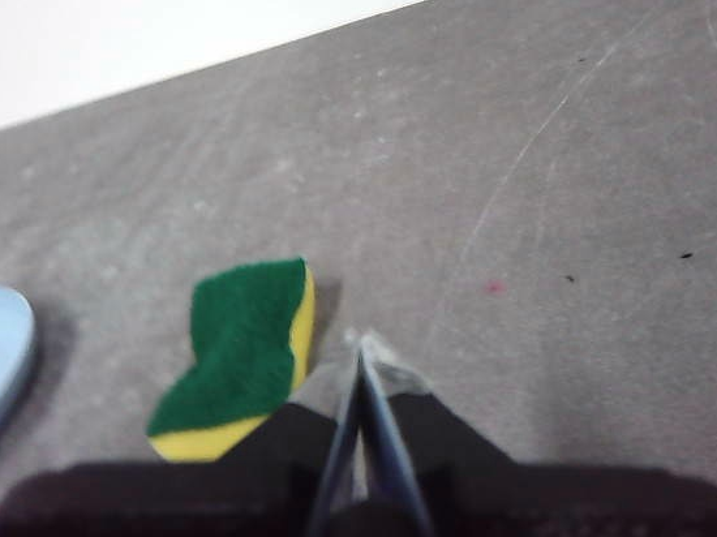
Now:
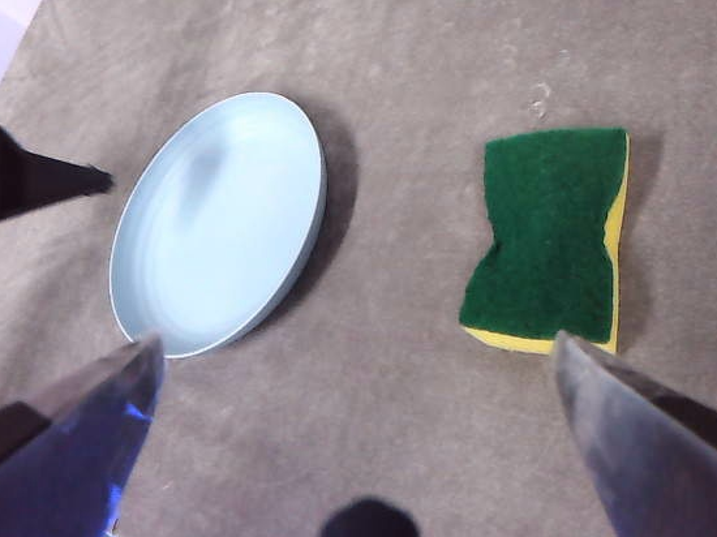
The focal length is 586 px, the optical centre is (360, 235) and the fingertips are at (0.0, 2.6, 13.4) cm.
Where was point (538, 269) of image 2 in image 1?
[227, 361]
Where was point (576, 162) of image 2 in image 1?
[265, 282]
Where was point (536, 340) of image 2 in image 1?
[219, 432]
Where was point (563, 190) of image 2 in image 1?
[254, 303]
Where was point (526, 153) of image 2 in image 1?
[226, 283]
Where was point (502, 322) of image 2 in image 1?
[188, 418]
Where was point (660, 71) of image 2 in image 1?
[340, 244]
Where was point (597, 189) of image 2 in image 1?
[283, 300]
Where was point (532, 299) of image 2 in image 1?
[219, 387]
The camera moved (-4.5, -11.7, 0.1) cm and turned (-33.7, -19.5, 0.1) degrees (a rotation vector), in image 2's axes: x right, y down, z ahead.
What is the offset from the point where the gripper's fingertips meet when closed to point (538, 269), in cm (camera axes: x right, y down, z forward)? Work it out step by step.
In image 1: (227, 361)
Lens distortion: small
Without the rotation = (227, 361) rotated by (33.7, 19.5, -0.1) degrees = (433, 1)
Parallax in y = 1 - 269 = -268 px
Pixels from centre = 1 - 235 = -234 px
Depth = (focal length * move down - pixels from centre * move ahead) / parallax = (586 * (-11.7) - (-234) * 0.1) / (-268) = (-6856.2 - (-23.4)) / (-268) = -6832.8 / (-268) = 25.5 cm
Right of the camera = (x - centre x) * depth / focal length = (538 - 360) * 25.5 / 586 = 7.7 cm
Down from the camera = (y - centre y) * depth / focal length = (269 - 235) * 25.5 / 586 = 1.5 cm
From the fingertips = (right, down, depth) - fingertips = (7.7, 1.5, 25.5) - (0.0, 2.6, 13.4) = (7.7, -1.1, 12.1) cm
Between the fingers? no
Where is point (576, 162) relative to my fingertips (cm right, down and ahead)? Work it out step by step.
In image 1: (265, 282)
Lens distortion: small
Without the rotation = (265, 282) rotated by (33.7, 19.5, -0.1) degrees = (474, -96)
Parallax in y = -96 - 162 = -258 px
Pixels from centre = -96 - 235 = -331 px
Depth = (focal length * move down - pixels from centre * move ahead) / parallax = (586 * (-11.7) - (-331) * 0.1) / (-258) = (-6856.2 - (-33.1)) / (-258) = -6823.1 / (-258) = 26.4 cm
Right of the camera = (x - centre x) * depth / focal length = (576 - 360) * 26.4 / 586 = 9.7 cm
Down from the camera = (y - centre y) * depth / focal length = (162 - 235) * 26.4 / 586 = -3.3 cm
From the fingertips = (right, down, depth) - fingertips = (9.7, -3.3, 26.4) - (0.0, 2.6, 13.4) = (9.7, -5.9, 13.0) cm
Between the fingers? no
